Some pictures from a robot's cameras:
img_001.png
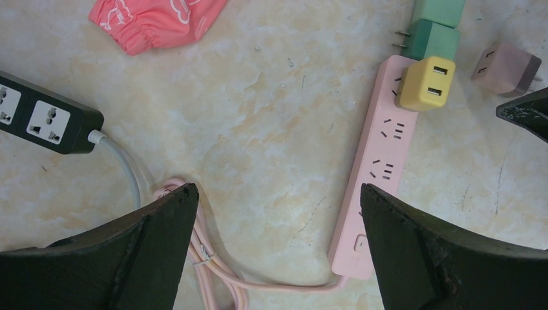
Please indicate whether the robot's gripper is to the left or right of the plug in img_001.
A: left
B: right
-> A: left
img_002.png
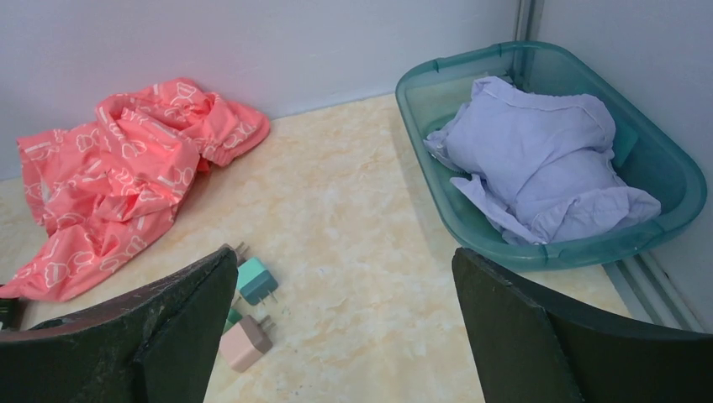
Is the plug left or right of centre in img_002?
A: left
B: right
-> A: left
